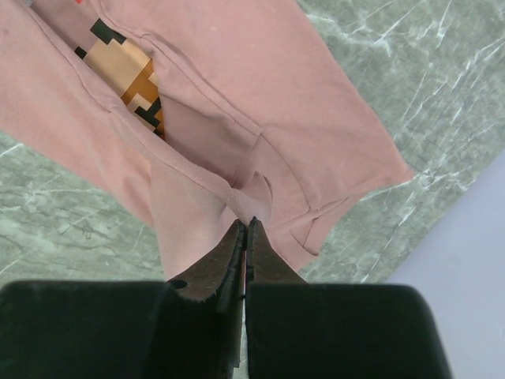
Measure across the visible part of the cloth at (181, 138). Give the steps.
Real size ≈ 33.1 cm
Endpoints: (17, 138), (390, 138)
Size in the image = 390 - 17 = 373 px
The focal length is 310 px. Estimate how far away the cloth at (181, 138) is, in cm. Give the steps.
Depth = focal length × real size / size in the image = 310 × 33.1 / 373 = 27.5 cm
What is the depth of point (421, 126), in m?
0.354
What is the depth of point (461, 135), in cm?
38.0
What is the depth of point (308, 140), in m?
0.309
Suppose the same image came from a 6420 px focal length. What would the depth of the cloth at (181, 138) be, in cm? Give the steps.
Depth = focal length × real size / size in the image = 6420 × 33.1 / 373 = 569.7 cm
